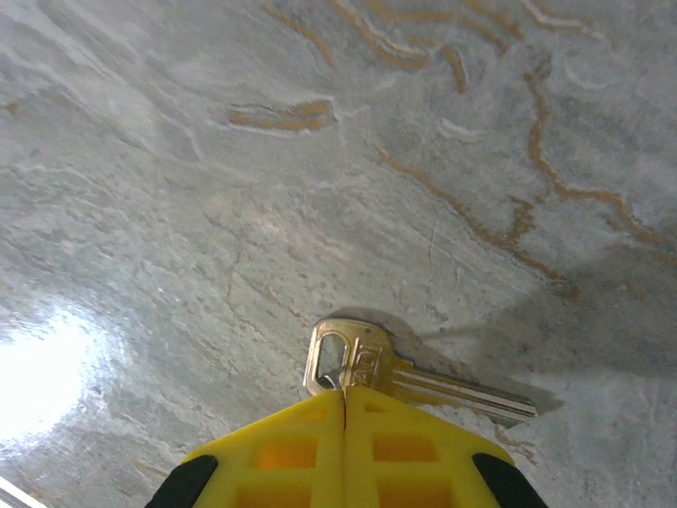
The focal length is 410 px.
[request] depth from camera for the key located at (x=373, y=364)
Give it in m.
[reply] 0.10m
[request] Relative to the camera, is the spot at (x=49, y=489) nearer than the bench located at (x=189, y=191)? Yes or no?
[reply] no
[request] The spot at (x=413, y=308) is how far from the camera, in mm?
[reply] 91mm
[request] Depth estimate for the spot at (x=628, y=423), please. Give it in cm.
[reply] 9cm
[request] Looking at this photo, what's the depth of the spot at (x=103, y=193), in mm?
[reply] 108mm
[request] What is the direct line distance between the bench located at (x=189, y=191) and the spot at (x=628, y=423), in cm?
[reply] 11cm
